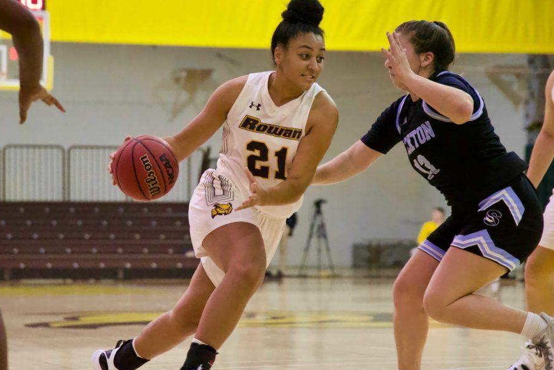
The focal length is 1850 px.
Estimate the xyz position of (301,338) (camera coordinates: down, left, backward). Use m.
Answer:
(1.20, -0.19, -14.50)

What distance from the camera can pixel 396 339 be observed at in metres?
8.52

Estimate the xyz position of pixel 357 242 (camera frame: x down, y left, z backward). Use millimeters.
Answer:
(1264, -1762, -40819)

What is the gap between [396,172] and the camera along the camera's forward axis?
41.3 metres

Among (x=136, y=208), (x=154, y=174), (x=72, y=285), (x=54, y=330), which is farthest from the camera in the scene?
(x=136, y=208)

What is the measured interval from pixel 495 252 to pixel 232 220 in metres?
1.23

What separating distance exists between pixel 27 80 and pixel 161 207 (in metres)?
29.0

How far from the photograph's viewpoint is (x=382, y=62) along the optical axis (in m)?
40.2

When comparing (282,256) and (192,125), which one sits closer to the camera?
(192,125)

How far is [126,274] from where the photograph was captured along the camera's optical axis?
33083mm

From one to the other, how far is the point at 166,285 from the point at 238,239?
21.4 meters

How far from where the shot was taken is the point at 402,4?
77.1ft

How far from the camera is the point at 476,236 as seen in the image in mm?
8333

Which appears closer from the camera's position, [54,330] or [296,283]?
[54,330]

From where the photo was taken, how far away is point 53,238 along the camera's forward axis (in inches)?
1282

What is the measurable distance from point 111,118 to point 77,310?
1821cm

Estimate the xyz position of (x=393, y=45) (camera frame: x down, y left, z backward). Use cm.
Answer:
(-60, -50, -795)

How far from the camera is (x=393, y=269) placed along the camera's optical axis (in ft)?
129

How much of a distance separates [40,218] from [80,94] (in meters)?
4.90

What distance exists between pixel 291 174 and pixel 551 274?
3035mm

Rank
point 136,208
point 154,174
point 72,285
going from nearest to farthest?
point 154,174
point 72,285
point 136,208

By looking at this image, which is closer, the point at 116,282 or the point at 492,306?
the point at 492,306

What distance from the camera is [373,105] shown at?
4105 centimetres
